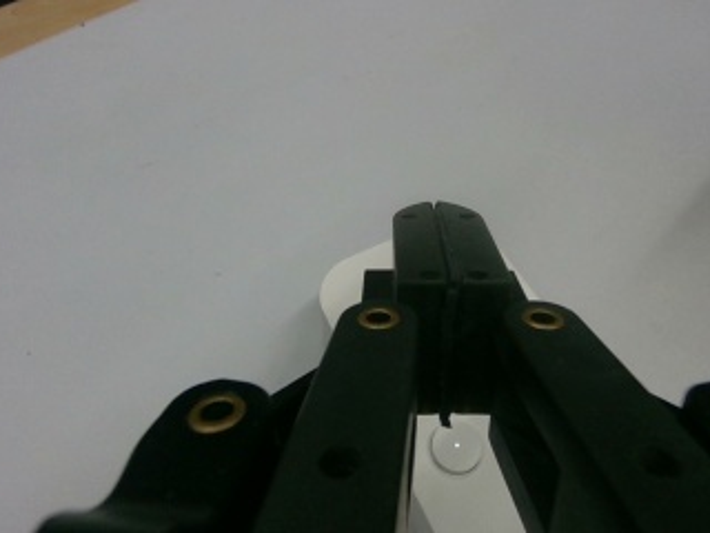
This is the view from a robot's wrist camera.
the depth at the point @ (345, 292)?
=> 16.7 centimetres.
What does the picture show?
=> It shows a closed black gripper above a white, rounded object on a pale surface.
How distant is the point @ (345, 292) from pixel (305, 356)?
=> 3.7 centimetres.
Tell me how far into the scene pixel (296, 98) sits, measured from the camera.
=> 28.1 centimetres.
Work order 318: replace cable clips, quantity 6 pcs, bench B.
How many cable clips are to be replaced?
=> 6 pcs
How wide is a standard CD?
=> 12 cm across
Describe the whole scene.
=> A black gripper with its two fingers closed together reaches over a plain, pale surface. Beneath it is a smooth white object with rounded corners and a round, button-like feature. A bit of light brown edge shows in the top left corner.
